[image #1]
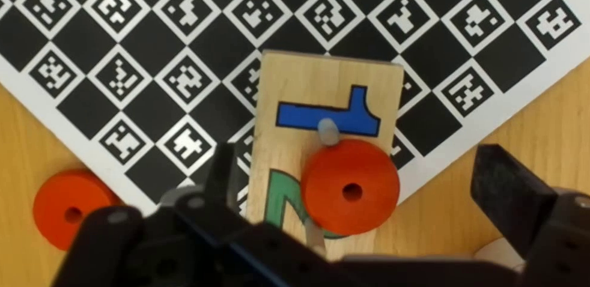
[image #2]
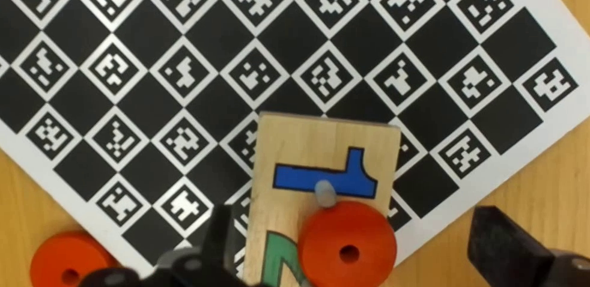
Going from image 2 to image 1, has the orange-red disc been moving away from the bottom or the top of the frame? The bottom.
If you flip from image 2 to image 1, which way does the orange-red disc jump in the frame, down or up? Up.
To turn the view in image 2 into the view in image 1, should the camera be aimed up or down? Down.
